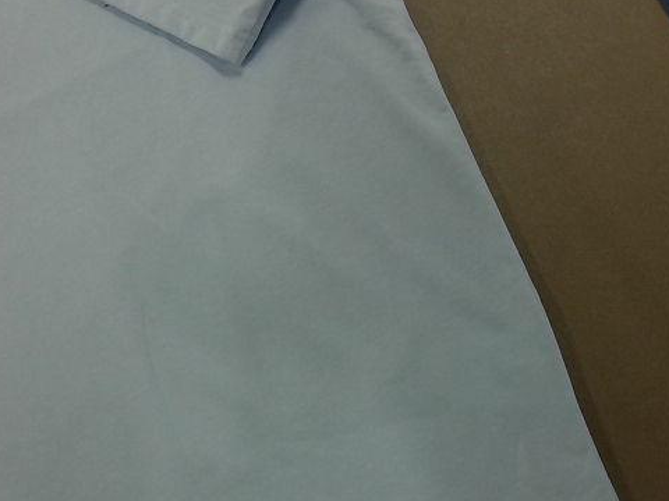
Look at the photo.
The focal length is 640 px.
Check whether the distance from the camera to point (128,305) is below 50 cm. Yes
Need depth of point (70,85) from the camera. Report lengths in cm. 42.6
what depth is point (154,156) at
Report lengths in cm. 38.6
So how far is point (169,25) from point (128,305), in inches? 7.1
